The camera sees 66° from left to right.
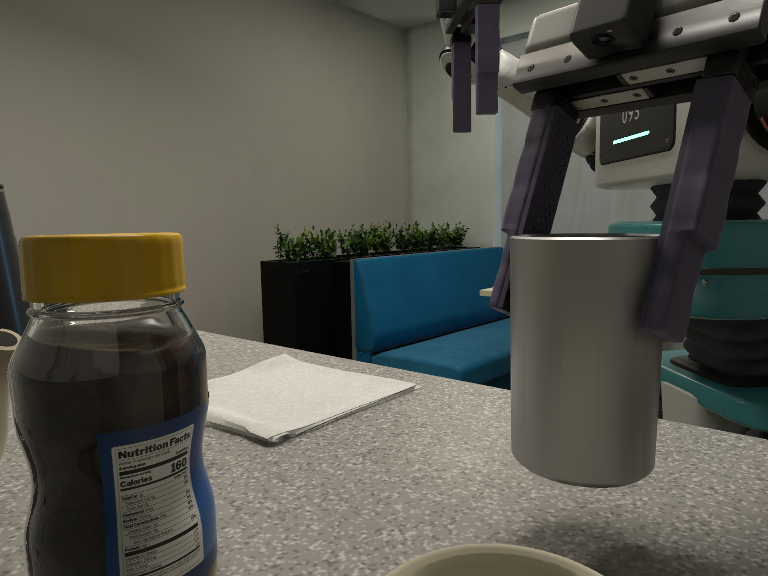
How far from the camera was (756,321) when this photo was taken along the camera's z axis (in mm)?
751

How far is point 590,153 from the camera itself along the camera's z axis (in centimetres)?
103.2

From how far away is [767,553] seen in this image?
0.296 meters

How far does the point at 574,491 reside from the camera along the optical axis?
0.368 metres

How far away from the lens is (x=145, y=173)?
3.119 m

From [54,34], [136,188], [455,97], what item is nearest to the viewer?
[455,97]

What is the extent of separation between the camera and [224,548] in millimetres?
310

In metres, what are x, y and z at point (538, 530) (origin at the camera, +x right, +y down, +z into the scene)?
(0.085, 0.133, 0.322)

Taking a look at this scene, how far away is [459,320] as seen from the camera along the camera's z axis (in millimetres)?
3706

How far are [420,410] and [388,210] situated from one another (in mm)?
4165

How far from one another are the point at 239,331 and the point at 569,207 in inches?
91.36

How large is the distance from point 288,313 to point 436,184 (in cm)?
200.8

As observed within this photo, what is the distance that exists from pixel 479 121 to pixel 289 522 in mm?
4272

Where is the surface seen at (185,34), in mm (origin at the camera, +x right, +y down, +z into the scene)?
(-1095, -1399, 3245)

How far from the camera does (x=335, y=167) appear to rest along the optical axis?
4169mm

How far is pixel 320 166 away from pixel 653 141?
3472 millimetres

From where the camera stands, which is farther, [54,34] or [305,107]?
[305,107]

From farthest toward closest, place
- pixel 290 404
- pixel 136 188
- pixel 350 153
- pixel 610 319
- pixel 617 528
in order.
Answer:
1. pixel 350 153
2. pixel 136 188
3. pixel 290 404
4. pixel 617 528
5. pixel 610 319

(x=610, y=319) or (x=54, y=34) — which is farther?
(x=54, y=34)

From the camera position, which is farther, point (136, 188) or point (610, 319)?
point (136, 188)

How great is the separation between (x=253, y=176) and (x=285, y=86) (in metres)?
0.649

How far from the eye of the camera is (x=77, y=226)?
9.434 feet

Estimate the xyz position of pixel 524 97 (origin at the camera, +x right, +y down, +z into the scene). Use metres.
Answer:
(0.239, -0.324, 1.002)
